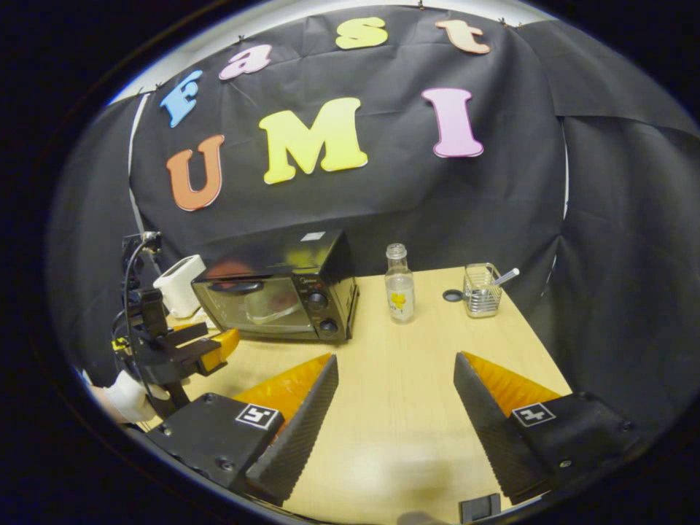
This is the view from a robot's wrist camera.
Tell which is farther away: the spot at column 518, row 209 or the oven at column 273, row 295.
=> spot at column 518, row 209
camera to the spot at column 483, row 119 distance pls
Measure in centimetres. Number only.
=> 52.5
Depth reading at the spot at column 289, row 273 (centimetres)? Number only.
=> 40.6
